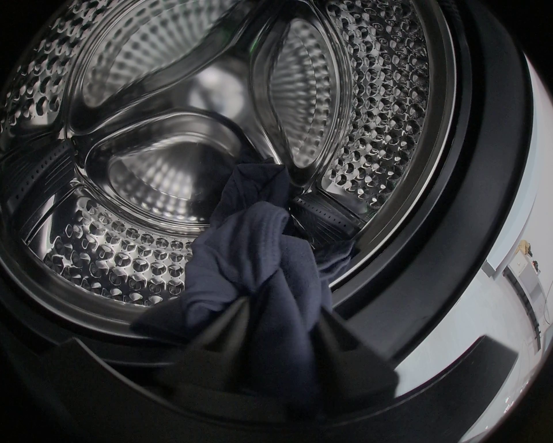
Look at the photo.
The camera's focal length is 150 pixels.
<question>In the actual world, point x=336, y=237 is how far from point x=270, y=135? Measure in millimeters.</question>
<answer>194 millimeters</answer>
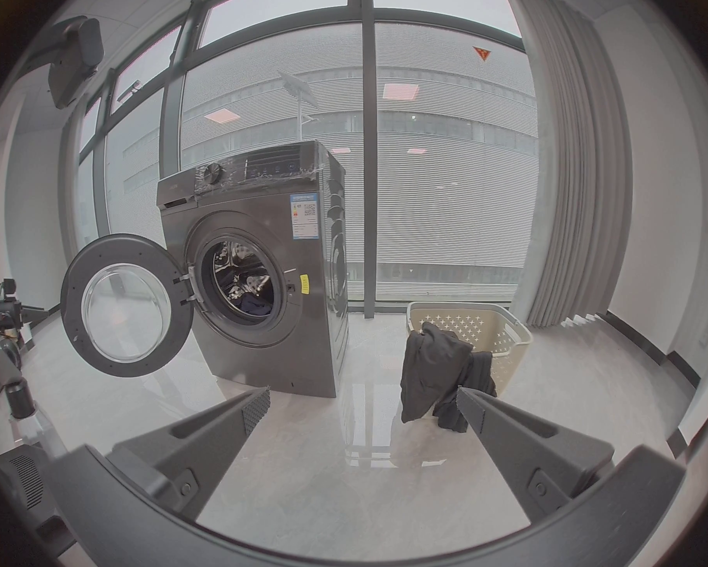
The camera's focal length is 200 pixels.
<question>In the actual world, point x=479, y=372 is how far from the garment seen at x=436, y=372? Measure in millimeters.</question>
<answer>140 millimeters</answer>
